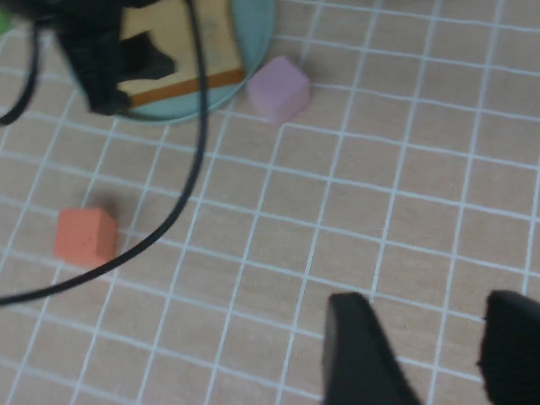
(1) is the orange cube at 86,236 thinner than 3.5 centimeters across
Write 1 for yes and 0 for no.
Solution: 0
